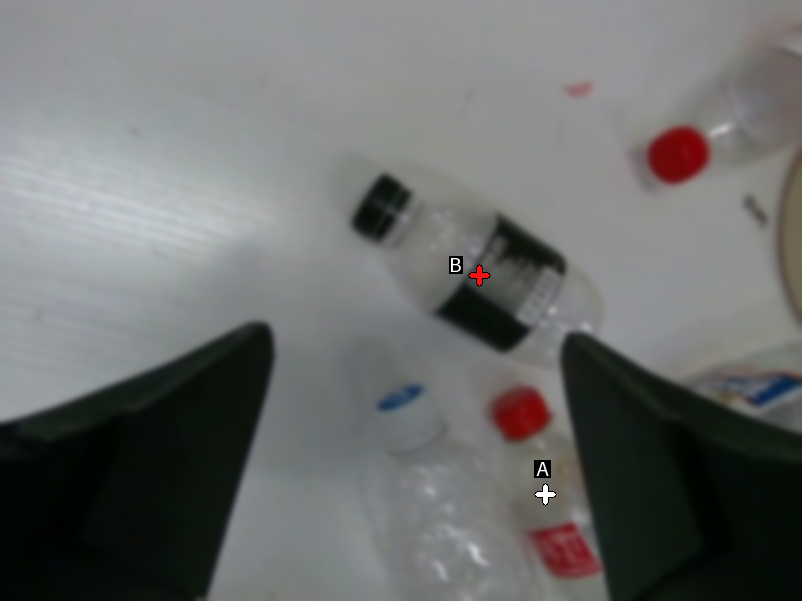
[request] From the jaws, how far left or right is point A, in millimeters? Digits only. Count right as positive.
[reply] 66
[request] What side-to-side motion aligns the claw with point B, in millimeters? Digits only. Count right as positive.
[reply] 26
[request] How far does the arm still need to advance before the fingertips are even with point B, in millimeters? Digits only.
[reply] 77
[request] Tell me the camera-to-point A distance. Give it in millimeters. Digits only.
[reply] 292
